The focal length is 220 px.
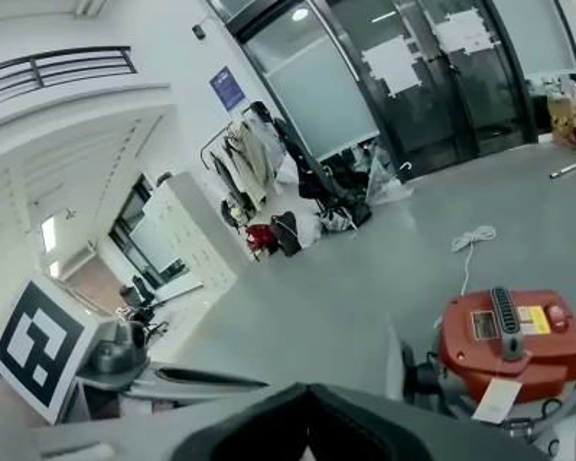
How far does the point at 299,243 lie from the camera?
7.397 feet

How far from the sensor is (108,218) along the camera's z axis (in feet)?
15.651

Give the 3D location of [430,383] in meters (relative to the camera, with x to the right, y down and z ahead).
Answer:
(0.244, 0.252, 0.266)

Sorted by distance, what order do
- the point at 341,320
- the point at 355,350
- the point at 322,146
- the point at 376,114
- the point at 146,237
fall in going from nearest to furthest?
the point at 355,350, the point at 341,320, the point at 376,114, the point at 322,146, the point at 146,237

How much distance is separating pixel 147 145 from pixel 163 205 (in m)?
1.091

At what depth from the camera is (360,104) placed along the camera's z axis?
2.247 m

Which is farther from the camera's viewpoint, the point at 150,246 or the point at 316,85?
the point at 150,246

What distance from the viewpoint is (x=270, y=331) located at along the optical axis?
132.7cm

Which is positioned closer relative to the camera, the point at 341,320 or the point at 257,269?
the point at 341,320

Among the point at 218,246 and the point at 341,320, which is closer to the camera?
the point at 341,320

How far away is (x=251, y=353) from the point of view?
4.074 ft

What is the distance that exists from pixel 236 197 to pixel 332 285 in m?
1.612

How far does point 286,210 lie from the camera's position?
2382mm

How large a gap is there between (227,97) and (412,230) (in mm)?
2376

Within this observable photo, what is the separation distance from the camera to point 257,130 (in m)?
2.084

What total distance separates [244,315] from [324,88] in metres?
2.487

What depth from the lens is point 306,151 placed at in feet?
7.318

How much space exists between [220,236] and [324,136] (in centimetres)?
189.8

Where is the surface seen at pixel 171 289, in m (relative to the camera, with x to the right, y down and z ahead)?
(-3.032, 1.411, 5.168)

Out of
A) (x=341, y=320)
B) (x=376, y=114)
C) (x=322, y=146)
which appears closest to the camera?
(x=341, y=320)

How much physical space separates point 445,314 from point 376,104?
2475 millimetres

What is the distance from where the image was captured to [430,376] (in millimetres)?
273

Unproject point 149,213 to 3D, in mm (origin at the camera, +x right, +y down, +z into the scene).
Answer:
(-2078, -324, 3092)
